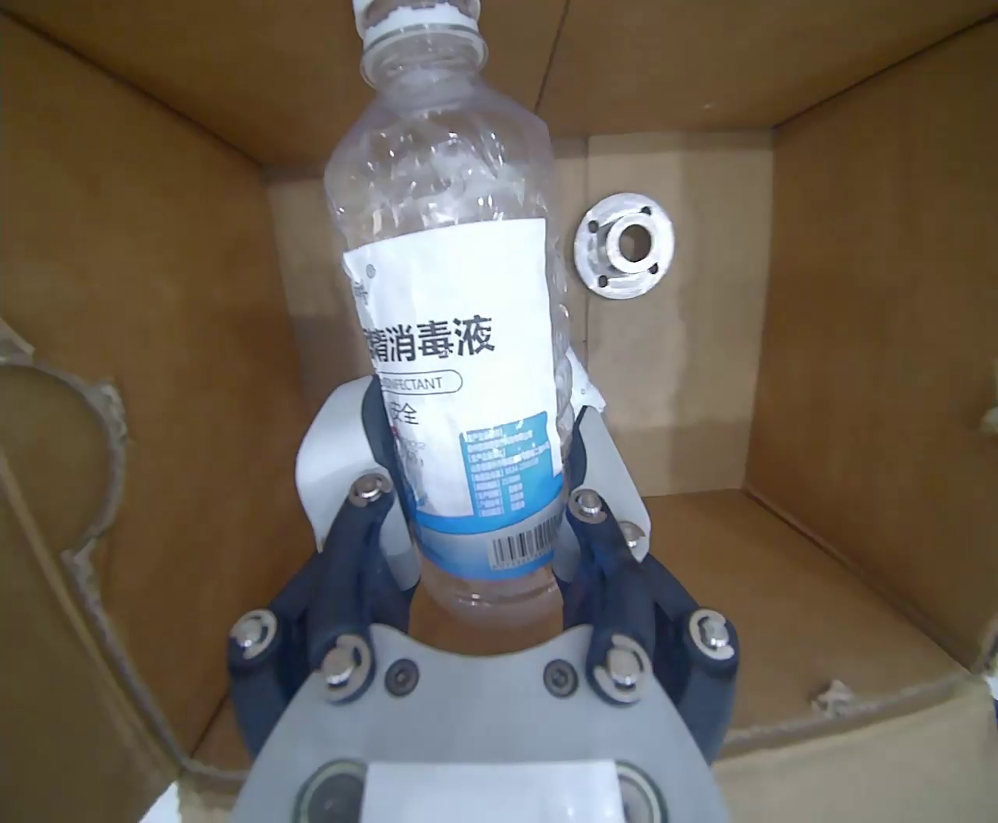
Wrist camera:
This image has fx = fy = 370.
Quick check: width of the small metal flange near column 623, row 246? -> Approximately 5.9 cm.
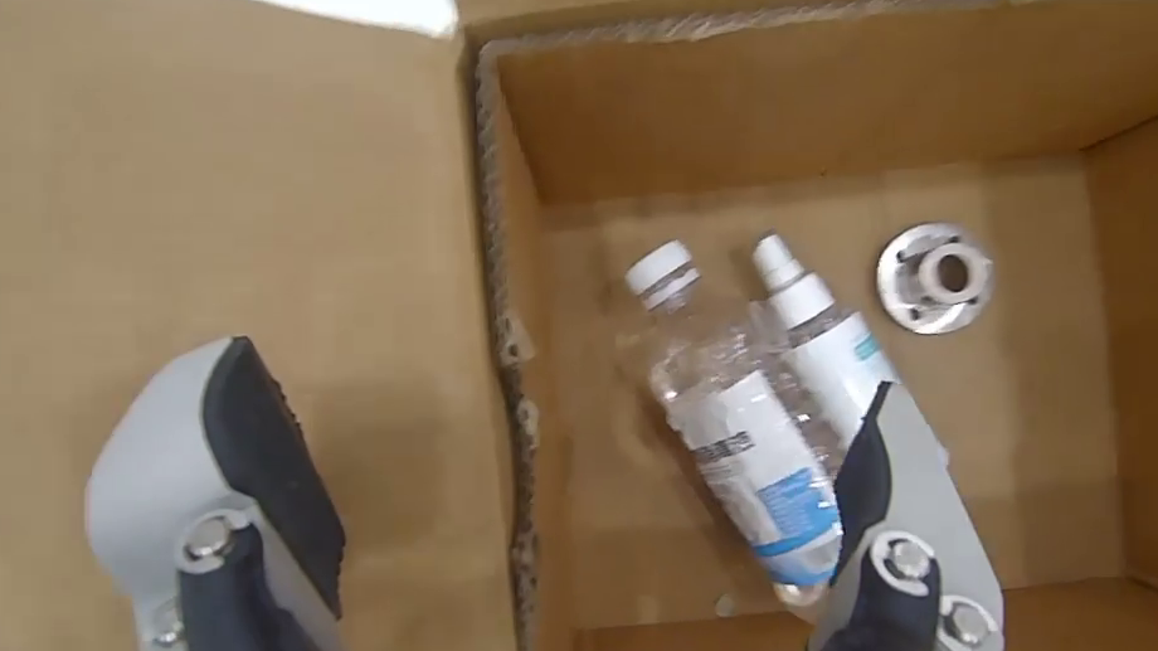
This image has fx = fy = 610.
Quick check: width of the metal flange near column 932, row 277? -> Approximately 5.9 cm.
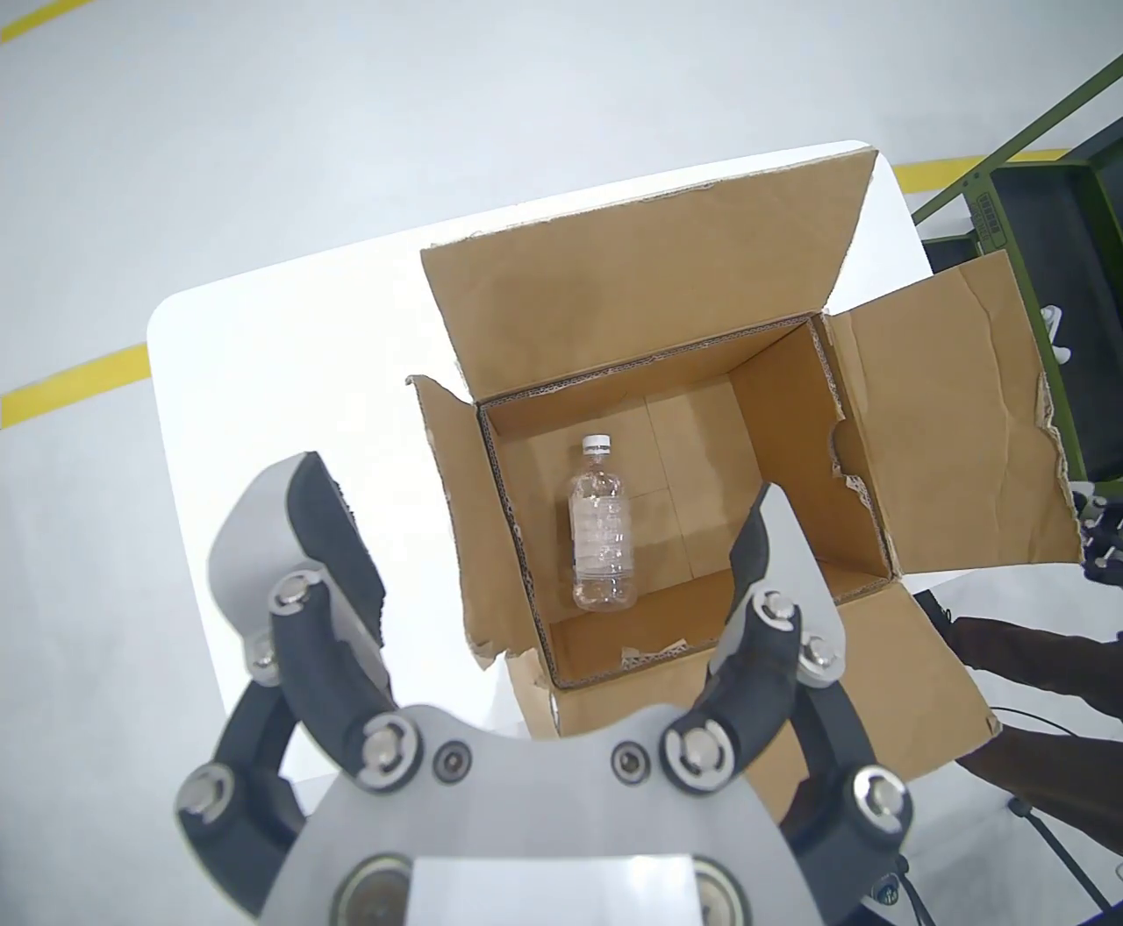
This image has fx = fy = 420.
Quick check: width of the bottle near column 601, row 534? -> Approximately 6.3 cm.
